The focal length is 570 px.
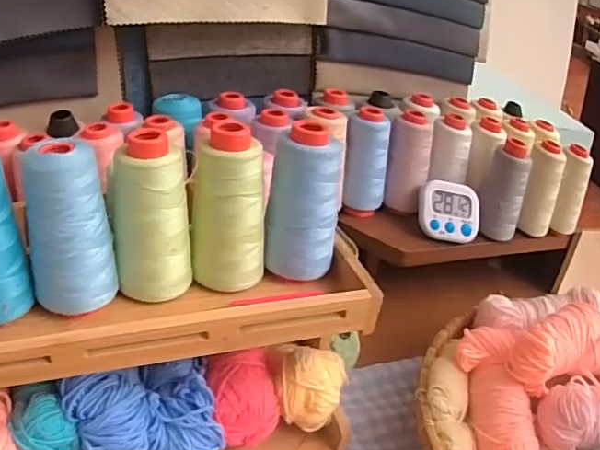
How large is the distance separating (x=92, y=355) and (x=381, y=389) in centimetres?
30.6

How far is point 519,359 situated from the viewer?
0.434 meters

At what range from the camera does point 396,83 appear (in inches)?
26.08

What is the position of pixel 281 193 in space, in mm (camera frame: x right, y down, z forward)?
(-12, -21, 380)

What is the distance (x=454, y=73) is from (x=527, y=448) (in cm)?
44.2

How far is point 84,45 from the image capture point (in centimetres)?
50.1

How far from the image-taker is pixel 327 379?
422mm

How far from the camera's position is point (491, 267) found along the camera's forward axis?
75.3 cm

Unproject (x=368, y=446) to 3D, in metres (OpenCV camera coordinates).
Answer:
(0.067, 0.182, 0.465)

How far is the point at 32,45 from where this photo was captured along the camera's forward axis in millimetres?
475

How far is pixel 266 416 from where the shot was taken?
0.405m

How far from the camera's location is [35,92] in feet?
1.707

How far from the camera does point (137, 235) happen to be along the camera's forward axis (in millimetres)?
341

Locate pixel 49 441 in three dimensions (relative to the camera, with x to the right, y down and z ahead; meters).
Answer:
(-0.172, 0.151, 0.345)
